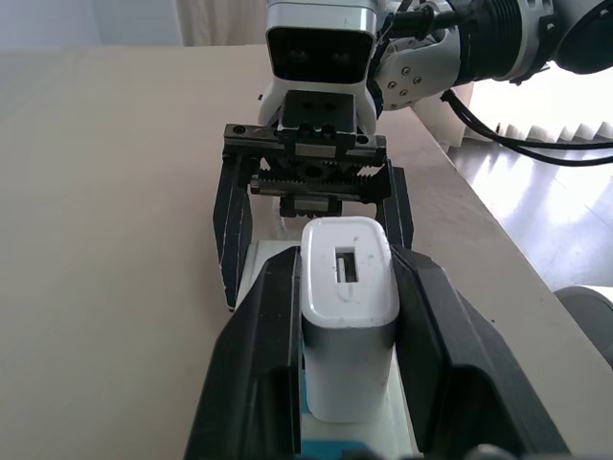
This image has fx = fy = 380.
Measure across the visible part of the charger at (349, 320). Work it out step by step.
Actual size ≈ 6.0 cm
Edges: (349, 217), (349, 423)
Size in the image = 423 − 217 = 206 px
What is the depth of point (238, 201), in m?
0.172
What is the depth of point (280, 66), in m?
0.166
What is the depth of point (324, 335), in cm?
8.2
